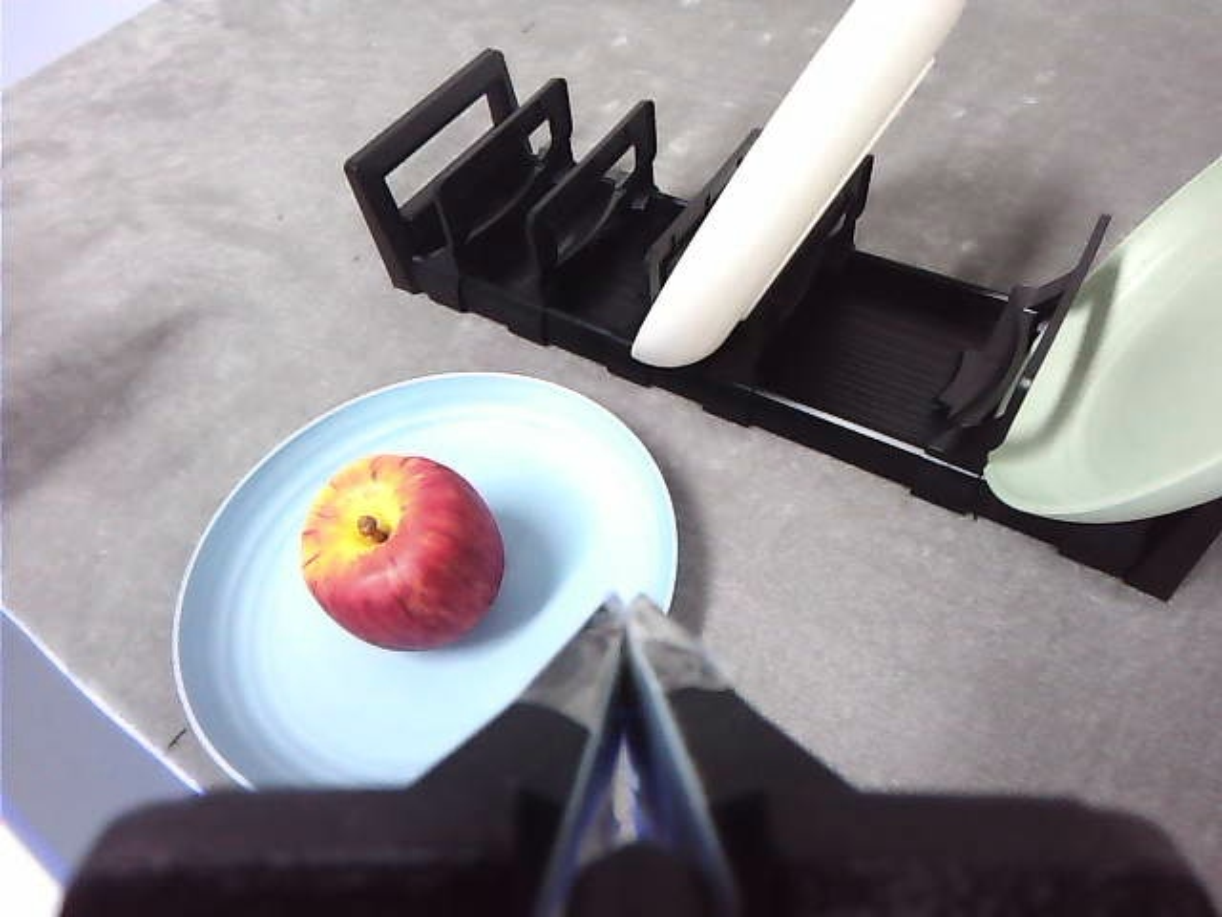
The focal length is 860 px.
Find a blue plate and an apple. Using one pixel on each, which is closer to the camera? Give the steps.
Blue plate: pixel (554, 476), depth ≈ 38.3 cm
Apple: pixel (403, 549), depth ≈ 29.4 cm
Comparison: 29.4 < 38.3
Answer: apple
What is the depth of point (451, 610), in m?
0.306
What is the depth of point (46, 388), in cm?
46.1
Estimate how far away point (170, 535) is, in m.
0.394
